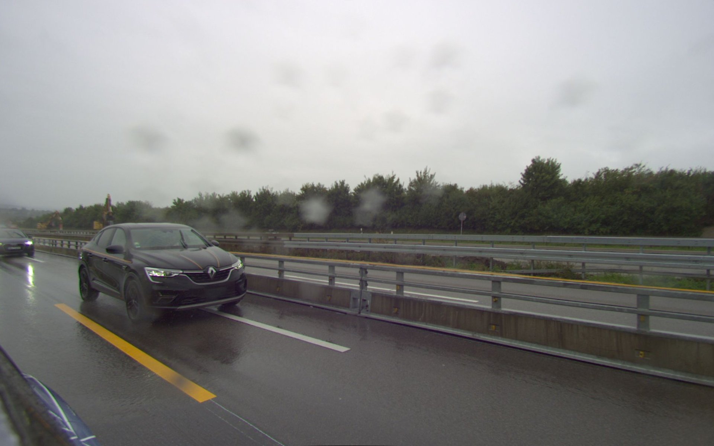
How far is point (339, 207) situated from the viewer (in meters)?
52.1

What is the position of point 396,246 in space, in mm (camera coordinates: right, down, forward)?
(1787, 956, 14582)

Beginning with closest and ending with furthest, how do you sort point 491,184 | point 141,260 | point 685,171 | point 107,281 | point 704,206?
point 141,260 < point 107,281 < point 704,206 < point 685,171 < point 491,184

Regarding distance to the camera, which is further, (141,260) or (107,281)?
(107,281)

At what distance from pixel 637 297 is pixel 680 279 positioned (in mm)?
1245

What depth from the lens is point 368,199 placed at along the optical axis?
4967cm

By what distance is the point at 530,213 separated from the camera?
116 feet

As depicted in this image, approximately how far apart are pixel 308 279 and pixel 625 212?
3072 centimetres

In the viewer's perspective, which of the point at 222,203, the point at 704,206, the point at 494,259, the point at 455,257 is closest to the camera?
the point at 494,259

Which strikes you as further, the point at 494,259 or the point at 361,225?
the point at 361,225

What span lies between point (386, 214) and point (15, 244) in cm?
3564

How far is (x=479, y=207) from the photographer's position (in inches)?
1493

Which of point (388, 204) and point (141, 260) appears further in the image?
point (388, 204)

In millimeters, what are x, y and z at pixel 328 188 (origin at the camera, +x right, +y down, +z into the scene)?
(-3252, -4663, 53216)

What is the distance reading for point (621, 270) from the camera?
33.6ft

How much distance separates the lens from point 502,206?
37.2 metres

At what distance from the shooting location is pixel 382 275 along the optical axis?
10447mm

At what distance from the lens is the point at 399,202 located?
154 feet

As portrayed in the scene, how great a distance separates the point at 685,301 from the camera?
29.3 feet

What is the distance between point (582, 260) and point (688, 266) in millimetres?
2217

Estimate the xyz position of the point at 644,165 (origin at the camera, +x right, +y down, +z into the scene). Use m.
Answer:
(24.63, -4.62, 31.16)

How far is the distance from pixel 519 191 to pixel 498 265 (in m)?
27.2

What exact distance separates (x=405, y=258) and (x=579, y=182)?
2615 centimetres
